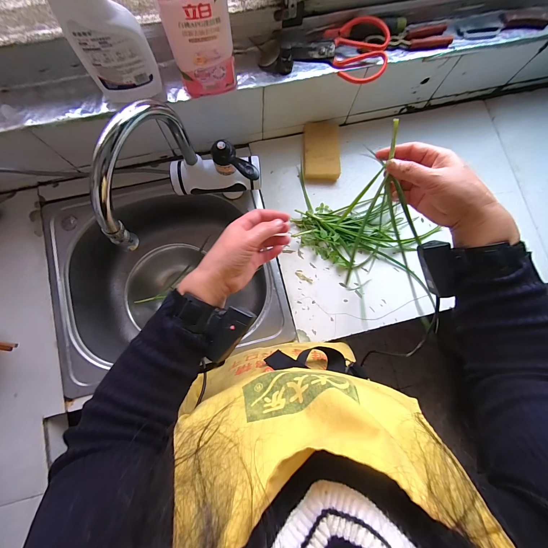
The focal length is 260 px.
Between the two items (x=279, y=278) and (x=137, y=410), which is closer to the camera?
(x=137, y=410)

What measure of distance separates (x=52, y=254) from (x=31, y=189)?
152 mm

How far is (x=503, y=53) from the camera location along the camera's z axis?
540mm

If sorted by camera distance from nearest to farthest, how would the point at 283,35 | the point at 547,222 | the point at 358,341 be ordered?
the point at 283,35
the point at 547,222
the point at 358,341

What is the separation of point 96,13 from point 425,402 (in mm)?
1782

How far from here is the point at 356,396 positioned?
0.27 m

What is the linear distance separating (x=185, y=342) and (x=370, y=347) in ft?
4.10

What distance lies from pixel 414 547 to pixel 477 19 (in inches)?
31.82

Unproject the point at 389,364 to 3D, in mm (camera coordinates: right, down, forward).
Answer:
(577, 452, 1320)

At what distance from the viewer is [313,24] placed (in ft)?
1.52

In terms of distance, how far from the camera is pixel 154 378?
275 millimetres

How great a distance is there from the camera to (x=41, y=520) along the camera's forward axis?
204 millimetres

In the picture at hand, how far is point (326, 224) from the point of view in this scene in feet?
1.86

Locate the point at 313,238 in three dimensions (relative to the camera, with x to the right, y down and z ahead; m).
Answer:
(0.085, -0.078, 0.572)

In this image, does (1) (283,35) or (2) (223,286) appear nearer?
(2) (223,286)

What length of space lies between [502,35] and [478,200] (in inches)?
19.54

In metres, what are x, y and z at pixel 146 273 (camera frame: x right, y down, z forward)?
(-0.304, 0.000, 0.631)

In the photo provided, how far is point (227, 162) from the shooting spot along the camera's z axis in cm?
45.9

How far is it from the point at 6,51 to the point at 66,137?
0.13 m

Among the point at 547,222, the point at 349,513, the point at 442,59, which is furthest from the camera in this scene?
the point at 547,222

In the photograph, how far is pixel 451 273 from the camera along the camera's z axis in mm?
324

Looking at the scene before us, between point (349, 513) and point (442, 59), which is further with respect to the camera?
point (442, 59)

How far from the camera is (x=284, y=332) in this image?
0.54m
